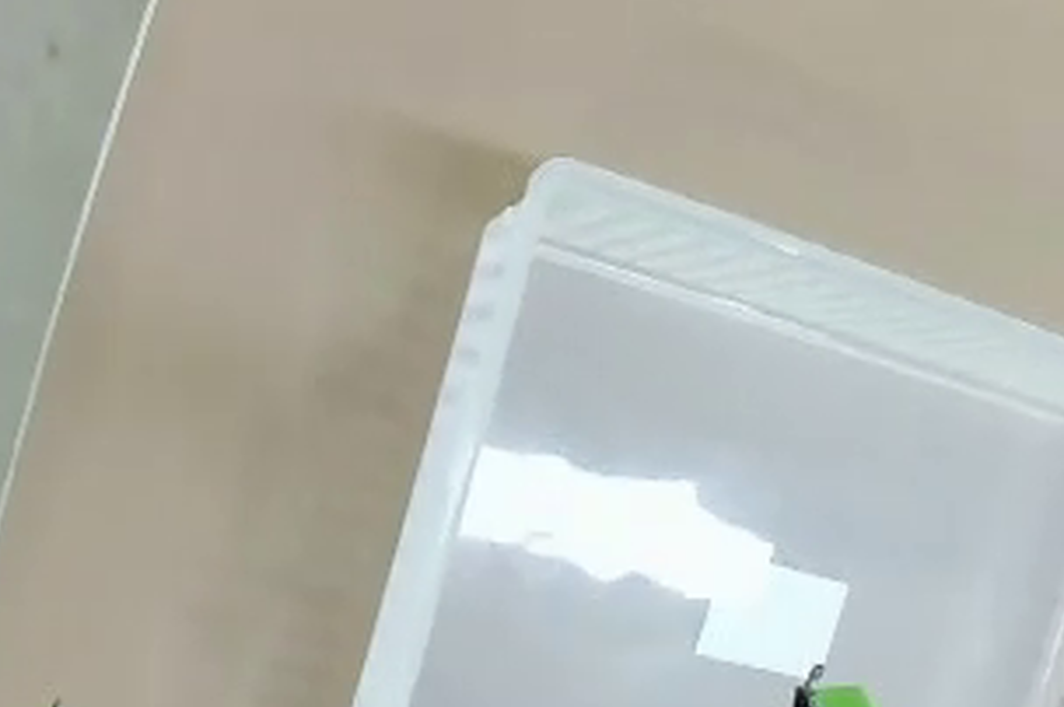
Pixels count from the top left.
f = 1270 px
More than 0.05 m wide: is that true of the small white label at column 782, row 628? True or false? False.
